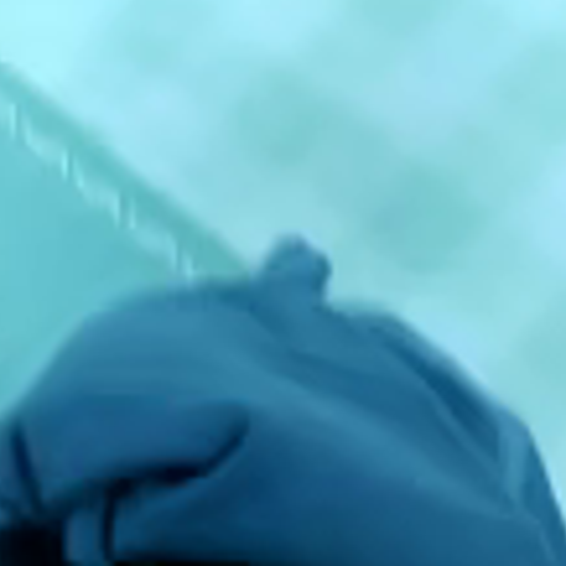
pixel 563,324 camera range: 46 centimeters
camera depth of pixel 511,308: 47 centimeters
viewer distance to pixel 184,147: 51 centimeters
range to pixel 443,194: 49 centimeters
pixel 438,163 depth: 49 centimeters
pixel 38,23 camera depth: 54 centimeters
pixel 350,184 depth (from camera): 49 centimeters
